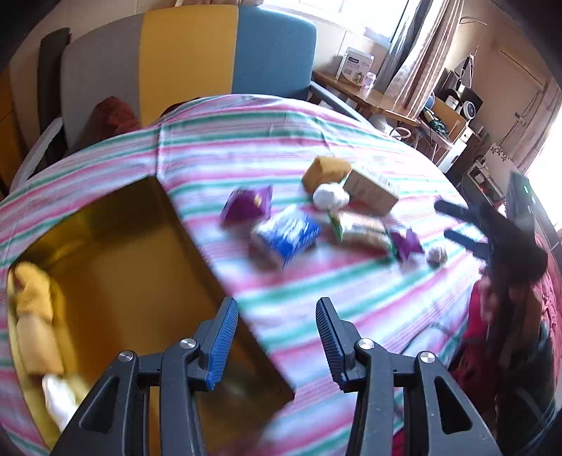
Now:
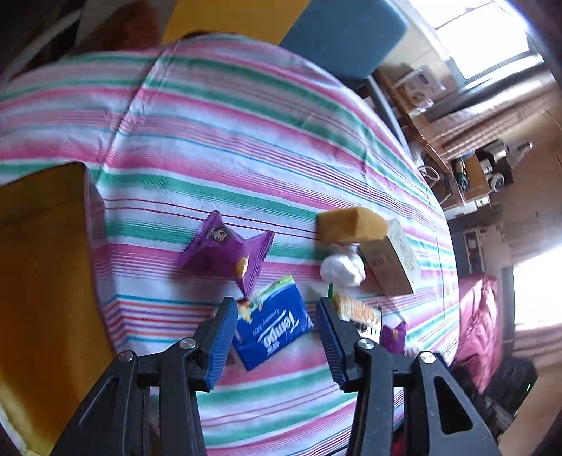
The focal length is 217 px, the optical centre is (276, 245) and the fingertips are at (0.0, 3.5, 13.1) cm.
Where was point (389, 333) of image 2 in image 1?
[398, 236]
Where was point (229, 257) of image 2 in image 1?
[249, 199]
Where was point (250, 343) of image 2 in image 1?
[279, 242]
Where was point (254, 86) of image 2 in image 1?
[228, 123]
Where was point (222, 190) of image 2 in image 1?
[235, 181]
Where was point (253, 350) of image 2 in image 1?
[281, 247]
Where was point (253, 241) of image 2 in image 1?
[263, 190]
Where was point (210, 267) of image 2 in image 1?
[241, 213]
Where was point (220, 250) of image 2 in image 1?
[243, 198]
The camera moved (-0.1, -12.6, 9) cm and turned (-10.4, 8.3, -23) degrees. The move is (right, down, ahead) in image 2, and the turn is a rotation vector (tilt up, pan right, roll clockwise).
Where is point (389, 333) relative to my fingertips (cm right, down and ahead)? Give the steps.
Same point in image 1: (398, 236)
Lens distortion: too large to triangulate
Depth by eye ≈ 24.7 cm
Right of the camera ≈ 15.3 cm
Down from the camera ≈ 11.9 cm
Offset = (right, down, depth) − fingertips = (15.3, 11.9, 24.7) − (0.0, 3.5, 13.1) = (15.3, 8.4, 11.6) cm
If I closed now, would that point be between the fingertips? no
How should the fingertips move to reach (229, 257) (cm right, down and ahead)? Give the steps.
Same point in image 1: (249, 199)
Lens distortion: small
With the camera's turn undone = (249, 199) rotated by (10.4, -8.3, 23) degrees = (245, 141)
Parallax in y = 141 − 257 = -116 px
Pixels from centre = 141 − 245 = -104 px
Depth = (focal length × move down − pixels from centre × move ahead) ÷ parallax = (217 × (-12.6) − (-104) × 9) ÷ (-116) = (-2734.2 − (-936)) ÷ (-116) = -1798.2 ÷ (-116) = 15.5 cm
Right of the camera = (x − centre x) × depth ÷ focal length = (229 − 276) × 15.5 ÷ 217 = -3.4 cm
Down from the camera = (y − centre y) × depth ÷ focal length = (257 − 245) × 15.5 ÷ 217 = 0.9 cm
Offset = (right, down, depth) − fingertips = (-3.4, 0.9, 15.5) − (0.0, 3.5, 13.1) = (-3.4, -2.6, 2.4) cm
If I closed now, would that point be between the fingertips? no
